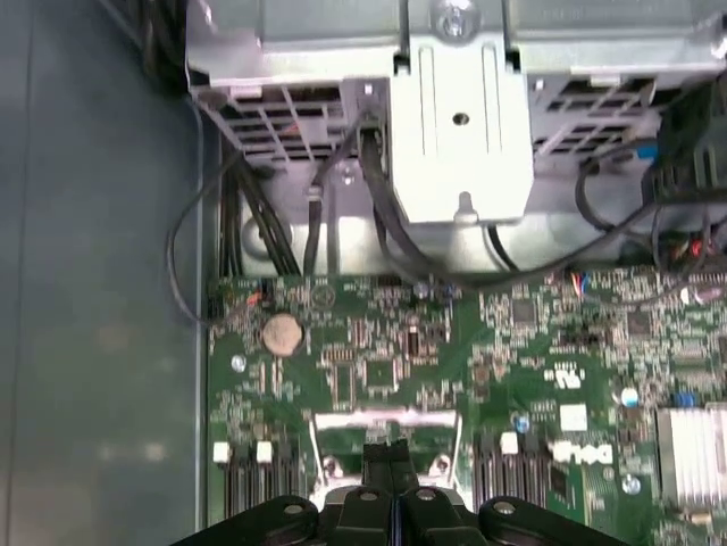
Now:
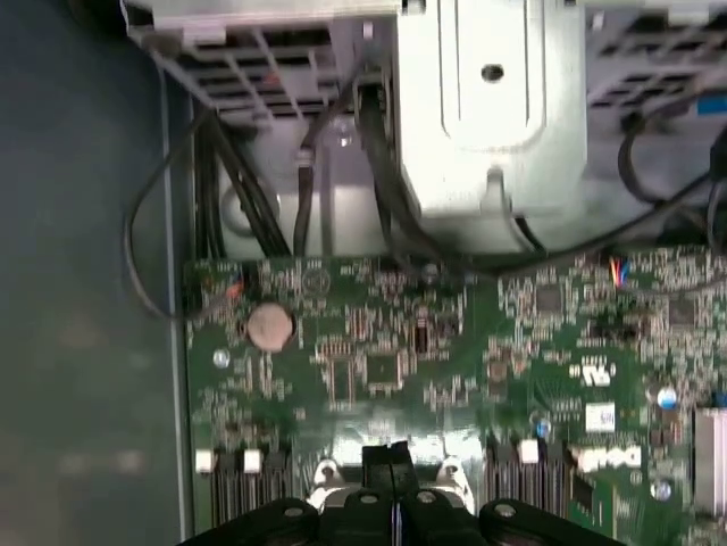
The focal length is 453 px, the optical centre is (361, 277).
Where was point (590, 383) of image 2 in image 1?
[563, 386]
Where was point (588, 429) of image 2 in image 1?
[564, 428]
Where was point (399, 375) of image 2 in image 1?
[394, 379]
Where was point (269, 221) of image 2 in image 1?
[284, 245]
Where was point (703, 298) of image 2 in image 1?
[656, 311]
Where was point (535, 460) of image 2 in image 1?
[515, 452]
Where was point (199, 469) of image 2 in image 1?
[216, 461]
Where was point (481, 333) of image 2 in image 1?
[465, 341]
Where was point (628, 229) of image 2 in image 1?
[586, 250]
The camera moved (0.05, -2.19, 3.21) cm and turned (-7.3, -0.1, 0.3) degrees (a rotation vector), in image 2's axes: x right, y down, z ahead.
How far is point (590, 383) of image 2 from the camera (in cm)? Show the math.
Match in image 1: (563, 386)
Lens distortion: small
Corrected for the turn = (563, 386) rotated by (7.3, 0.1, -0.3) degrees = (560, 325)
Shift in y = 325 - 383 = -58 px
Pixels from centre = 325 - 277 = 48 px
Depth = (focal length * move down - pixels from centre * move ahead) / shift = (453 * (-2.19) - 48 * 3.21) / (-58) = (-992.07 - 154.08) / (-58) = -1146.15 / (-58) = 19.8 cm
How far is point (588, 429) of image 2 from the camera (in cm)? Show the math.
Match in image 1: (564, 428)
Lens distortion: small
Corrected for the turn = (564, 428) rotated by (7.3, 0.1, -0.3) degrees = (559, 365)
Shift in y = 365 - 429 = -64 px
Pixels from centre = 365 - 277 = 88 px
Depth = (focal length * move down - pixels from centre * move ahead) / shift = (453 * (-2.19) - 88 * 3.21) / (-64) = (-992.07 - 282.48) / (-64) = -1274.55 / (-64) = 19.9 cm
